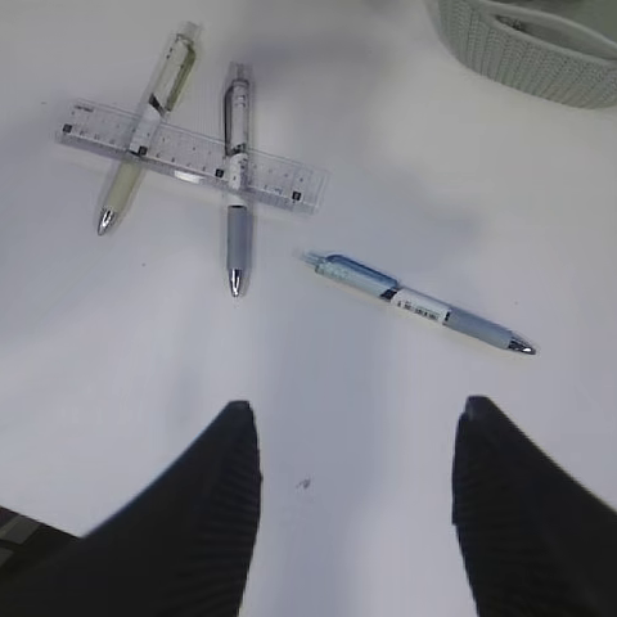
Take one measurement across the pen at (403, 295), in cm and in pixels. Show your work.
Physical size: about 14.9 cm
Edge pixels: (303, 253), (535, 350)
Size in pixels = sqrt((535 - 303)^2 + (350 - 253)^2) = 251 px
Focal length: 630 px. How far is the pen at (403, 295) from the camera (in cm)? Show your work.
Depth = focal length * physical size / size in pixels = 630 * 14.9 / 251 = 37.4 cm
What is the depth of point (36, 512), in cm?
36.7
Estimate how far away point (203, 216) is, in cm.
39.4
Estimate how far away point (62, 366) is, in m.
0.38
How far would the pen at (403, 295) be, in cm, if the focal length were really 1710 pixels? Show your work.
Depth = focal length * physical size / size in pixels = 1710 * 14.9 / 251 = 101.5 cm
